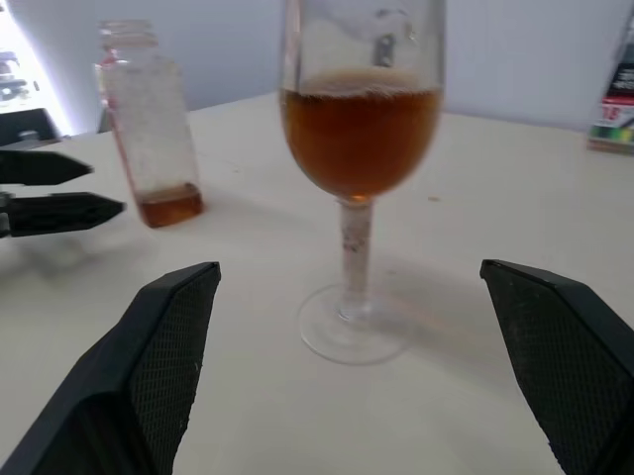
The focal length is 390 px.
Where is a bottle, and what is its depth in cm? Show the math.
Pixel: (140, 81)
Endpoints: (128, 20), (167, 224)
Span in pixels = √((167 - 128)² + (224 - 20)²) = 208 px
Actual span ≈ 16.1 cm
Distance from the camera = focal length · actual span / span in pixels = 390 · 16.1 / 208 = 30.2 cm
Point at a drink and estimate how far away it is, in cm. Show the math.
Pixel: (386, 138)
Endpoints: (289, 142), (435, 125)
Span in pixels = √((435 - 289)² + (142 - 125)²) = 147 px
Actual span ≈ 6.3 cm
Distance from the camera = focal length · actual span / span in pixels = 390 · 6.3 / 147 = 16.7 cm
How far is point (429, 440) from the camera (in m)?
0.162
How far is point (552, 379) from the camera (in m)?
0.073
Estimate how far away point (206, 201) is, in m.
0.392
